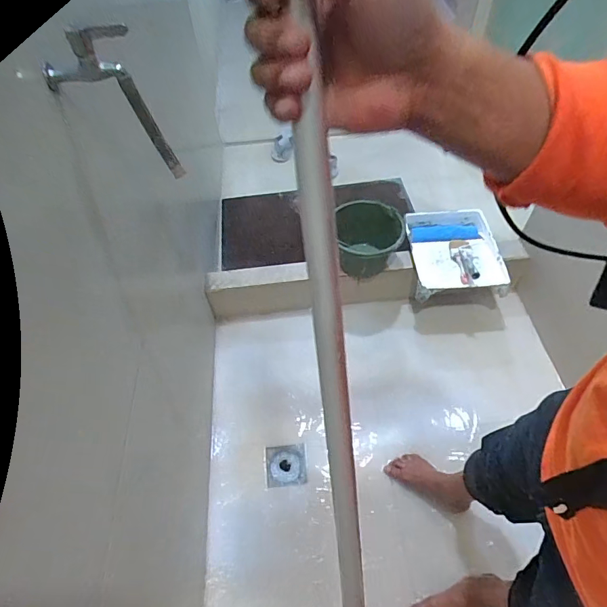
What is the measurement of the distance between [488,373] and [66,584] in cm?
135.9

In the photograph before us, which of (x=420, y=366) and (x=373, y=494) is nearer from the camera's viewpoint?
(x=373, y=494)

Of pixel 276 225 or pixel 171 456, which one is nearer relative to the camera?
pixel 171 456

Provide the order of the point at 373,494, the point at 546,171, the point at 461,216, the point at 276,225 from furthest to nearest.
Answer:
the point at 276,225
the point at 461,216
the point at 373,494
the point at 546,171

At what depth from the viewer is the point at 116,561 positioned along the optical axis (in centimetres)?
113.0

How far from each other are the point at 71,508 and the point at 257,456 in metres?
0.510

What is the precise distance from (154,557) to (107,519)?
0.557 feet

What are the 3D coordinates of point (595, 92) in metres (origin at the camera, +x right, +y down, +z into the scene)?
(0.199, -0.143, 0.290)

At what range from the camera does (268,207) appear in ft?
6.658

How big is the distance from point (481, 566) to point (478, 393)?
498mm

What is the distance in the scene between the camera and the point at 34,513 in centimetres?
105.7

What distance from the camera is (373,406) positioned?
1.407 m

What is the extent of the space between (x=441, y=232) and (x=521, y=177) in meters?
1.365

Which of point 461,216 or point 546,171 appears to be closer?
point 546,171

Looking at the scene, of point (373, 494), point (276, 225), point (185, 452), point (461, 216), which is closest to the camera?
point (373, 494)

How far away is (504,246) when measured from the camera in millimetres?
1575

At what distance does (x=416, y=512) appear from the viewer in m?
1.194

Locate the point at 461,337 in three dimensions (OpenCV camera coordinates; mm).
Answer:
(571, 124, 1544)

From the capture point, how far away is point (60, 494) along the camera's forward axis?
3.640 ft

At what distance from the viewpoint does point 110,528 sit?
45.57 inches

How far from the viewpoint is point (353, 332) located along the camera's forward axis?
5.056 feet

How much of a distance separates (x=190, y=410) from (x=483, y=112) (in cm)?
132.7

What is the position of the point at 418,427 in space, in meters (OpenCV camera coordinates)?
(0.368, 0.398, 1.365)
